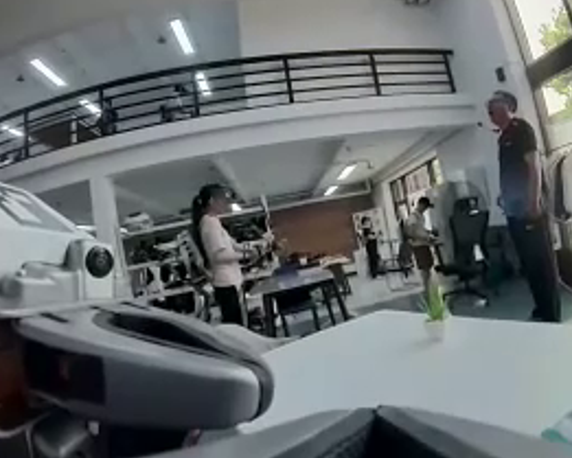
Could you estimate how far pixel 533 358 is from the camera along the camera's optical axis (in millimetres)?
430

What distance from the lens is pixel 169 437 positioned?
0.423 feet

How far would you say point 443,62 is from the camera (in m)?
4.433

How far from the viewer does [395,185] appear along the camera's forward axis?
5.268m

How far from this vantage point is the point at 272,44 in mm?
4356

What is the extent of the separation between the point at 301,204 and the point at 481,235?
2.999 meters

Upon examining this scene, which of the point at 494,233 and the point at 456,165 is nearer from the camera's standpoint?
the point at 494,233

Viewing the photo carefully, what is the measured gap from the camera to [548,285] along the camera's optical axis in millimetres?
1763

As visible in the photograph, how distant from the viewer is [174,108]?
169.71 inches

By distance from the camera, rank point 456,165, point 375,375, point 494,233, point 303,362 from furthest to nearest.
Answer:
point 456,165 > point 494,233 > point 303,362 > point 375,375

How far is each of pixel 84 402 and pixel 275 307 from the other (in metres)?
2.967

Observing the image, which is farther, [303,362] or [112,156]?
[112,156]

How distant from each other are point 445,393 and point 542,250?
1.988 metres

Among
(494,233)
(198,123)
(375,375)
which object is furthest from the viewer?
(198,123)

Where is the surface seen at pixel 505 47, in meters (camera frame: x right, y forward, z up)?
(2.601, 3.226, 2.366)

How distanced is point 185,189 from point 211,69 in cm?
177.0

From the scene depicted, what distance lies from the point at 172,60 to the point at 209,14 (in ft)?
2.712

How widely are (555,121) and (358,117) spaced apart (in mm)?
2557

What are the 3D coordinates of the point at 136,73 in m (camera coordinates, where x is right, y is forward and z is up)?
(-2.171, 4.480, 2.161)

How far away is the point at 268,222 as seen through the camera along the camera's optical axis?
4.326 m

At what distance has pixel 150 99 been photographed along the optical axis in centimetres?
437.6

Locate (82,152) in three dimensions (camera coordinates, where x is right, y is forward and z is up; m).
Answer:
(-2.626, 4.078, 0.965)
